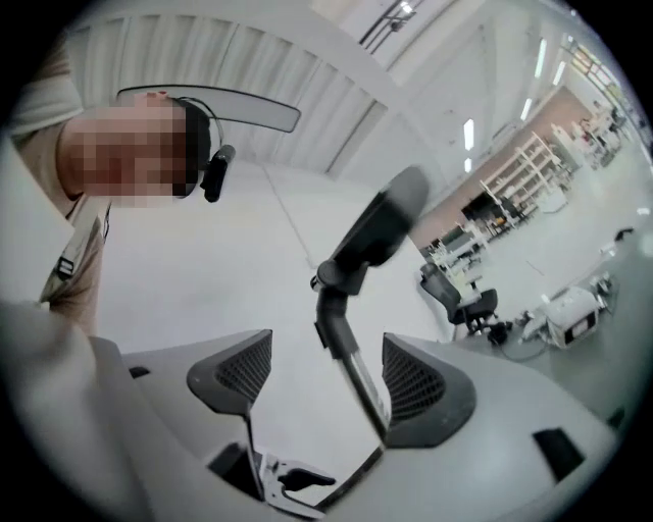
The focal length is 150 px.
Which one is closer to the lens, the surface at (183, 291) or the surface at (309, 133), in this image?
[A] the surface at (183, 291)
[B] the surface at (309, 133)
=> A
Please give distance of the surface at (309, 133) from the surface at (440, 296).
[A] 91 inches
[B] 171 inches
=> A
Give the 3D distance separating the surface at (183, 291) and the surface at (186, 265).
[A] 2 inches
[B] 5 inches
[C] 3 inches
[D] 10 inches
=> B
From where this photo was taken, how far away is the surface at (440, 296)?
[A] 12 inches
[B] 58 inches
[C] 127 inches
[D] 27 inches
=> B
If I'm looking through this camera, how far away is the surface at (227, 290)?
[A] 115 inches
[B] 56 inches
[C] 27 inches
=> C
The surface at (377, 380) or the surface at (186, 265), which one's closer?
[A] the surface at (186, 265)
[B] the surface at (377, 380)
=> A
